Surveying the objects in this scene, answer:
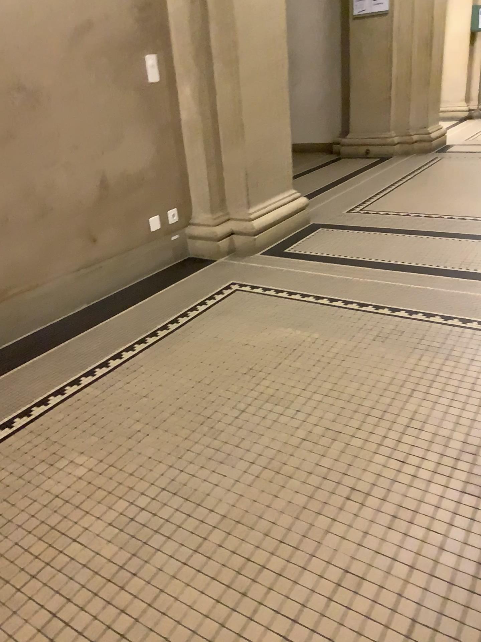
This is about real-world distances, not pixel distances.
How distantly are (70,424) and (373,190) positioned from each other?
385 centimetres

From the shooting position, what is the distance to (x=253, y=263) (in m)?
3.37

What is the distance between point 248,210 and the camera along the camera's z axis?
365cm

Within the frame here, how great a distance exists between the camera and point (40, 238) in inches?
106

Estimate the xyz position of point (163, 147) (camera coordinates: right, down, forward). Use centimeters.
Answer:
(-47, -102, 328)

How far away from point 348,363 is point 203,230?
1.71 m

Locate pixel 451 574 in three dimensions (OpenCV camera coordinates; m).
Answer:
(0.49, 0.60, 1.24)

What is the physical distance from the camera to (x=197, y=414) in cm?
191

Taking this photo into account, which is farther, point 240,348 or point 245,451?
point 240,348

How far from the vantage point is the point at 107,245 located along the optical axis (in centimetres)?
305

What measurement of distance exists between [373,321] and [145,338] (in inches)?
42.0

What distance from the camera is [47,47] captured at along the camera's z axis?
8.36 ft

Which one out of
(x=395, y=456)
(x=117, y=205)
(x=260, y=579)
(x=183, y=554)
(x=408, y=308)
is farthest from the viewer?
(x=117, y=205)

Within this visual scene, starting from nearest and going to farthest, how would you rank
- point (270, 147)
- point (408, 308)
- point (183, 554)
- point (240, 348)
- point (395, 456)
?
1. point (183, 554)
2. point (395, 456)
3. point (240, 348)
4. point (408, 308)
5. point (270, 147)

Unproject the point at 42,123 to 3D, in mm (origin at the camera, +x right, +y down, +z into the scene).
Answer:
(-956, -928, 2586)

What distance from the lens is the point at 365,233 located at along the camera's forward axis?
3.78 m

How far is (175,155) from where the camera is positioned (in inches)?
134

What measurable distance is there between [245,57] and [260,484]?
280 centimetres

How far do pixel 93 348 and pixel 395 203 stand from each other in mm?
3022

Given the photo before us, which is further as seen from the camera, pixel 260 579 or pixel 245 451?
pixel 245 451

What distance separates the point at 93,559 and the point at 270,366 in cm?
104

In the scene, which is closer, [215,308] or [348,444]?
[348,444]

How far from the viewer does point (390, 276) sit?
296 cm
